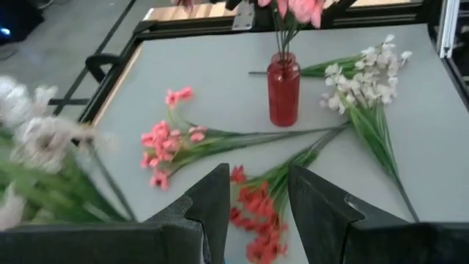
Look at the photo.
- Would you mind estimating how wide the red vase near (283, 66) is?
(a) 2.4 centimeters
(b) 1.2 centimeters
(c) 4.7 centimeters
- c
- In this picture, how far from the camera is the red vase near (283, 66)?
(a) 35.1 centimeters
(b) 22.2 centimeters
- a
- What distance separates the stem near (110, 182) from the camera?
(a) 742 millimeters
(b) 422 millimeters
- b
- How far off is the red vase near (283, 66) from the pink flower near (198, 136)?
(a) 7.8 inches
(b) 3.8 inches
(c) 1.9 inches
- a
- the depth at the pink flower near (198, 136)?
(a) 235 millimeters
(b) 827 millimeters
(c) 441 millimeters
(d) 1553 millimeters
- c
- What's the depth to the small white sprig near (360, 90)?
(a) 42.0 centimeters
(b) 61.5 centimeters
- a
